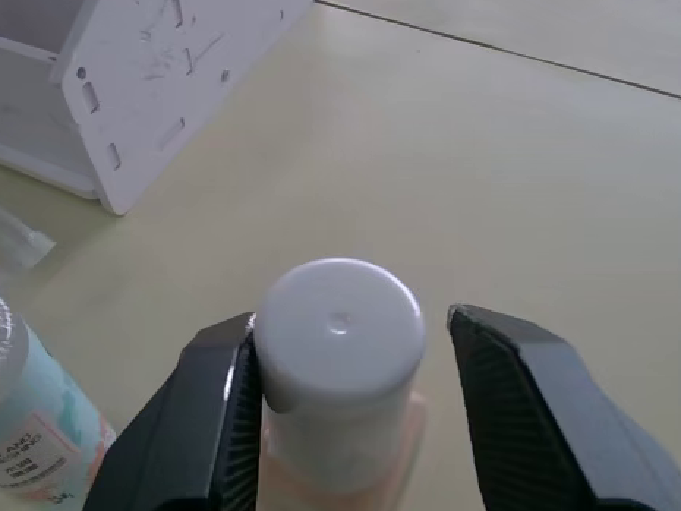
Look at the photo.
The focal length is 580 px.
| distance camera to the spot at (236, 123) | 27.3 centimetres |
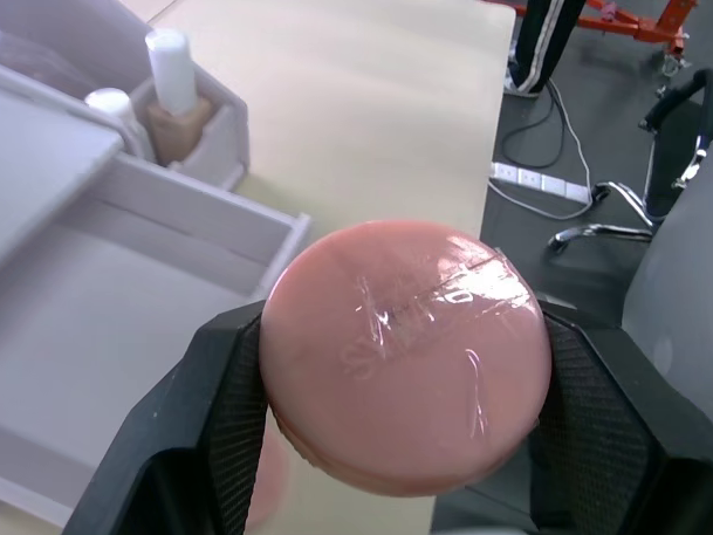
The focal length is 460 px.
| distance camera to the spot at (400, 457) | 7.1 centimetres |
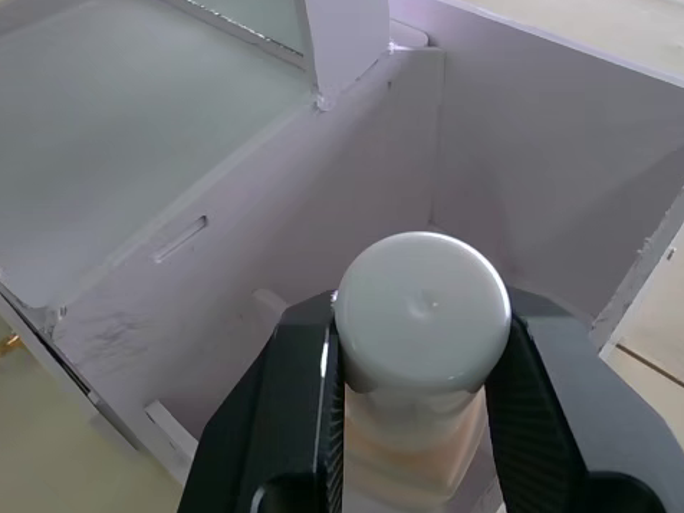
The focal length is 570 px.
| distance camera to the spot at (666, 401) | 25.4 centimetres |
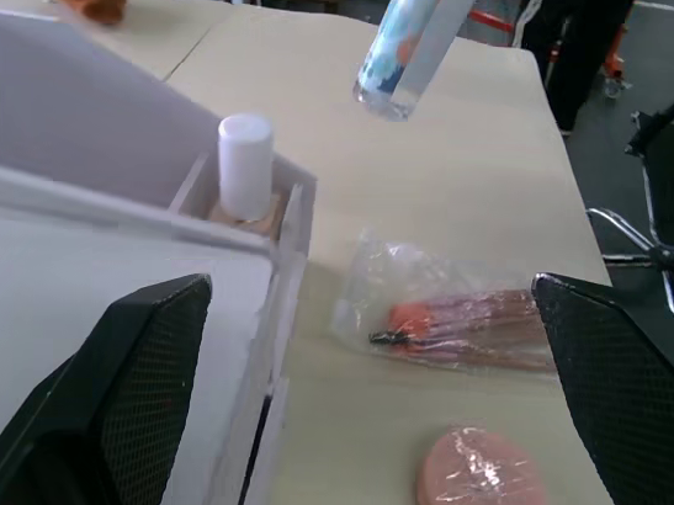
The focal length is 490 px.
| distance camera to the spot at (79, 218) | 15.3 centimetres |
